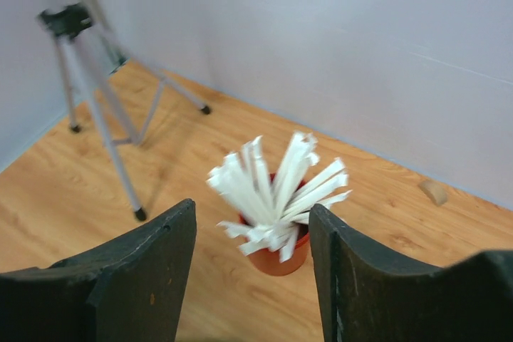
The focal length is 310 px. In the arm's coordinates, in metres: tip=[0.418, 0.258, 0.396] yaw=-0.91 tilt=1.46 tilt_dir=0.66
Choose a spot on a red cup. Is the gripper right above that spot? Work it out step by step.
Red cup: at (263, 258)
Where the gripper would land: (263, 317)
Gap right in the image ≈ 0.002 m
Gap up in the image ≈ 0.067 m
Image right, in the arm's axes = (cos(yaw), sin(yaw)) = (cos(-0.91), sin(-0.91)) = (0.614, -0.790)
Image up, in the arm's axes = (-sin(yaw), cos(yaw)) = (0.790, 0.614)
Move = gap right × image right + gap up × image up = 0.002 × (0.614, -0.790) + 0.067 × (0.790, 0.614) = (0.054, 0.040) m
New position = tip + move = (0.418, 0.258) + (0.054, 0.040) = (0.472, 0.298) m
Length of the move = √(0.054² + 0.040²) = 0.067 m
Lined up (within 0.02 m)? 0.067 ≥ 0.02, so no
